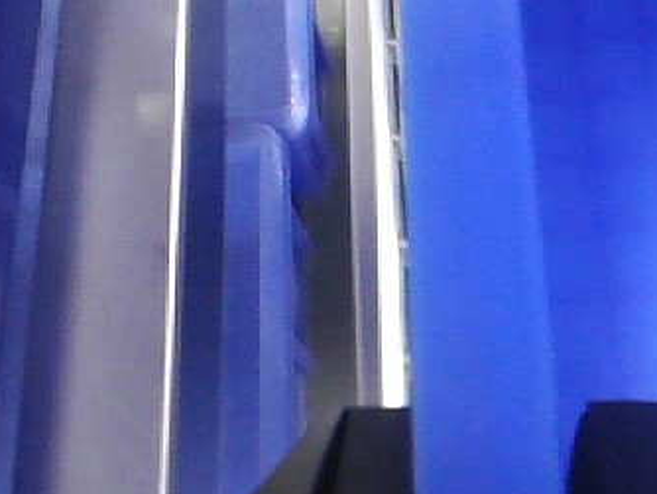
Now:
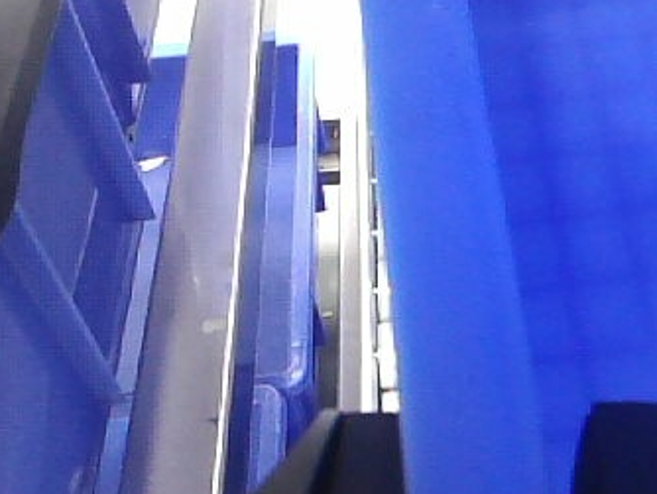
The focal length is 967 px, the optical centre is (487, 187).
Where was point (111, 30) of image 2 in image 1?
out of view
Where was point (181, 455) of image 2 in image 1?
[118, 304]
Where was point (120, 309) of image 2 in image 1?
[14, 79]
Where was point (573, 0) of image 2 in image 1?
out of view
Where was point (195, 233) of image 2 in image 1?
out of view
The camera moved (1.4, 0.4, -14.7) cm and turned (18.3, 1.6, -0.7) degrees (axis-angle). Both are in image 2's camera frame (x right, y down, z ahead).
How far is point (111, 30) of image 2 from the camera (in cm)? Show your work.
In image 1: out of view, so can't triangulate
Depth by eye: about 46.2 cm
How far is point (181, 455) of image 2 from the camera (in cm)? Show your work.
In image 1: (118, 304)
Lens distortion: small
Corrected for the turn = (118, 304) rotated by (-18.3, -1.6, 0.7) degrees = (45, 640)
Parallax in y = 640 - 455 = 185 px
Pixels from centre = 640 - 187 = 453 px
Depth = (focal length * move down - pixels from centre * move ahead) / parallax = (967 * 0.4 - 453 * (-14.7)) / 185 = (386.8 - (-6659.1)) / 185 = 7045.9 / 185 = 38.1 cm
